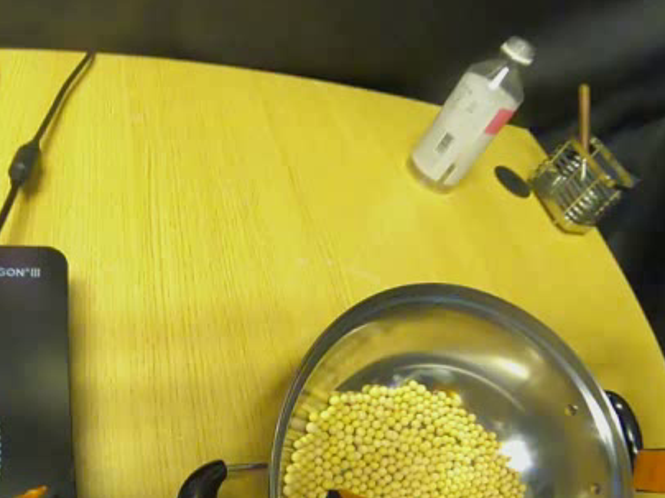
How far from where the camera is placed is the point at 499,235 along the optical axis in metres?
0.540

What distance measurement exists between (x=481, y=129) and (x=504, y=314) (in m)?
0.240

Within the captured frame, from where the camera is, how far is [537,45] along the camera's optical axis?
0.588 metres

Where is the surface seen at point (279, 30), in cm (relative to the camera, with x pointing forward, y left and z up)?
(50.1, 4.3, 25.6)

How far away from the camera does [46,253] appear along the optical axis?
25.6 centimetres

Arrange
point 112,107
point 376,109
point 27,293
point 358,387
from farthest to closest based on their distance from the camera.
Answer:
point 376,109 > point 112,107 > point 358,387 > point 27,293

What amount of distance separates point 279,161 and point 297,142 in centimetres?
4.4

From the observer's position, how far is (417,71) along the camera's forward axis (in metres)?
0.583

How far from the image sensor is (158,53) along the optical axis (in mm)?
491

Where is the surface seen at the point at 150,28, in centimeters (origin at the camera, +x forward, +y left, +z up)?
(46.3, 16.7, 25.5)

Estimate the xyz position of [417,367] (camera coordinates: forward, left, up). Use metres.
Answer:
(0.325, -0.056, -0.083)

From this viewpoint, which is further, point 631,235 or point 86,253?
point 631,235

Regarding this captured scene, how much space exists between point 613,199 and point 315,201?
1.252 feet

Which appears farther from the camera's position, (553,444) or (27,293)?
(553,444)

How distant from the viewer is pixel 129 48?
1.558 feet

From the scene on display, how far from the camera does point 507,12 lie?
21.16 inches

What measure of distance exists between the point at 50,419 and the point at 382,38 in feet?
1.694

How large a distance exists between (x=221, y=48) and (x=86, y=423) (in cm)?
43.4

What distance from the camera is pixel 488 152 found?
2.147 ft

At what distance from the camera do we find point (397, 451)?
0.942 feet

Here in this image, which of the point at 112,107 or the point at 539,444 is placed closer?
the point at 539,444

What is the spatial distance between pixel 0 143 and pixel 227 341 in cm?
25.6

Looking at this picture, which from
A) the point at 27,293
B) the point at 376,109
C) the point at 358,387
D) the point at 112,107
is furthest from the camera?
the point at 376,109
